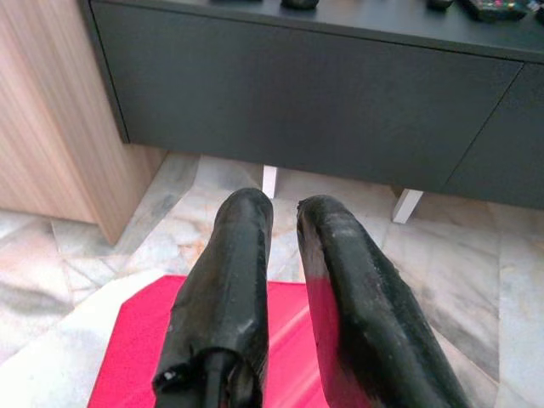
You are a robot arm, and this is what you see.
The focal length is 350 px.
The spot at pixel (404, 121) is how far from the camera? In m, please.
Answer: Around 0.707m
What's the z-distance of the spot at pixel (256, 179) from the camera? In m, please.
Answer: Around 1.130m
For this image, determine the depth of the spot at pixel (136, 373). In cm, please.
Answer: Around 31.1cm
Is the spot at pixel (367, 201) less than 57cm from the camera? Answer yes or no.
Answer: No
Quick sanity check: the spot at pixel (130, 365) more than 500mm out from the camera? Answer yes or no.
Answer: No
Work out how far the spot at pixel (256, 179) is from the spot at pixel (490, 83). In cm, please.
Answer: Around 69.0cm
